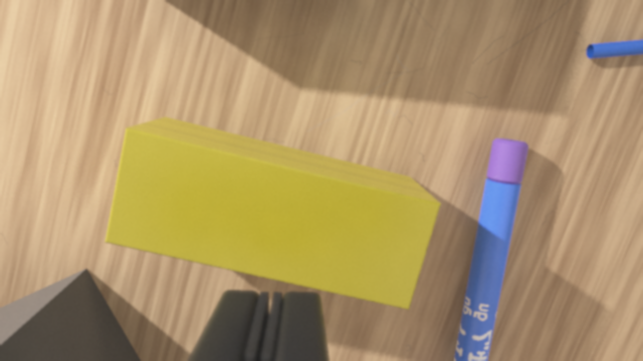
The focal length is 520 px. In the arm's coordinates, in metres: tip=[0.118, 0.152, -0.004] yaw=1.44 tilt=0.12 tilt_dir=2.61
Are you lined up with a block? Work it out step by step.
Block: pixel (270, 212)
Where the gripper would land: (277, 269)
Error right in the picture ≈ -0.002 m
Error up in the picture ≈ 0.016 m
Picture right, in the arm's axes = (cos(yaw), sin(yaw)) = (cos(1.44), sin(1.44)) = (0.130, 0.991)
Picture up, in the arm's axes = (-sin(yaw), cos(yaw)) = (-0.991, 0.130)
Move = error right × picture right + error up × picture up = -0.002 × (0.130, 0.991) + 0.016 × (-0.991, 0.130) = (-0.016, 0.000) m
New position = tip + move = (0.118, 0.152) + (-0.016, 0.000) = (0.102, 0.152) m
Length of the move = √((-0.016)² + 0.000²) = 0.016 m
Lined up (within 0.02 m)? 0.016 < 0.02, so yes
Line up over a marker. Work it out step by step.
Marker: pixel (490, 249)
Where the gripper would land: (277, 269)
Error right in the picture ≈ 0.069 m
Error up in the picture ≈ -0.004 m
Picture right, in the arm's axes = (cos(yaw), sin(yaw)) = (cos(1.44), sin(1.44)) = (0.130, 0.991)
Picture up, in the arm's axes = (-sin(yaw), cos(yaw)) = (-0.991, 0.130)
Move = error right × picture right + error up × picture up = 0.069 × (0.130, 0.991) + (-0.004) × (-0.991, 0.130) = (0.013, 0.068) m
New position = tip + move = (0.118, 0.152) + (0.013, 0.068) = (0.131, 0.220) m
Length of the move = √(0.013² + 0.068²) = 0.069 m
Lined up before the move (within 0.02 m)? 0.069 ≥ 0.02, so no
